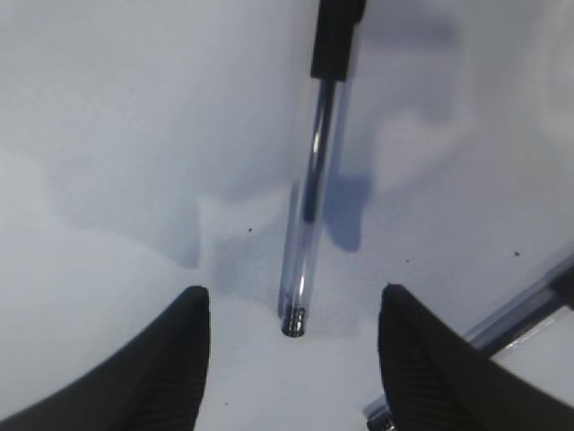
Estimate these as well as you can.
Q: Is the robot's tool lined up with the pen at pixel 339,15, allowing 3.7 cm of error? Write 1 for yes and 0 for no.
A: 0
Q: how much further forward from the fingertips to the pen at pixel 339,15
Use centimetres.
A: around 3.2 cm
